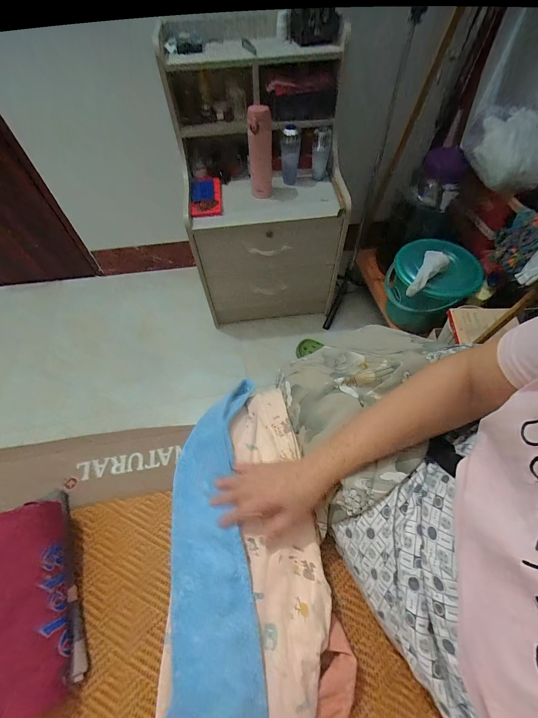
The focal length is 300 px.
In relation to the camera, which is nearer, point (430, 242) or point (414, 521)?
point (414, 521)

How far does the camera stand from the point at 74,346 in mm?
1312

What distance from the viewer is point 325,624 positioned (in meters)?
0.370

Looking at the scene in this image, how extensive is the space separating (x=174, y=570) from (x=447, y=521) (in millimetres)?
334

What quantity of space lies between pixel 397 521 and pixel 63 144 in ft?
4.792

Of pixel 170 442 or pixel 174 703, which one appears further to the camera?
pixel 170 442

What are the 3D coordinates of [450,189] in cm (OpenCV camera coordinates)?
(61.8, -57.6, 102.8)

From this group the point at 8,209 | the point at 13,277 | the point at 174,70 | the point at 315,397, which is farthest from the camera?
the point at 13,277

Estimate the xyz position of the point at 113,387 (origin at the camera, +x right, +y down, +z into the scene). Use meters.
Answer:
(-0.619, 0.114, 1.209)

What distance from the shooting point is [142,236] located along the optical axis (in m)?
1.384

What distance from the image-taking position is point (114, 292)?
56.13 inches

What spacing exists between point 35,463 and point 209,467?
0.307 metres

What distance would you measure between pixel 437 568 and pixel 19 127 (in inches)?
62.21

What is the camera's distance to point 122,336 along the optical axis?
1.290 m

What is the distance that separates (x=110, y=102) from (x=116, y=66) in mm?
130

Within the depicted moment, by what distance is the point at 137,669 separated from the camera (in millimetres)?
380

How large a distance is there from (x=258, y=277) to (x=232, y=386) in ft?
1.450

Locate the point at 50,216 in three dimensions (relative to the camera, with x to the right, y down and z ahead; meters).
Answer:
(-0.896, -0.582, 1.241)

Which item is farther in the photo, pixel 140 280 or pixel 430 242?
pixel 140 280

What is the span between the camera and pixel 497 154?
2.746ft

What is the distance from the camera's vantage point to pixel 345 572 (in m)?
0.439

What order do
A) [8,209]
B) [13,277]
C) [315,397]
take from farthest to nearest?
[13,277]
[8,209]
[315,397]

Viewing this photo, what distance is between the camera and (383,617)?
0.359 metres
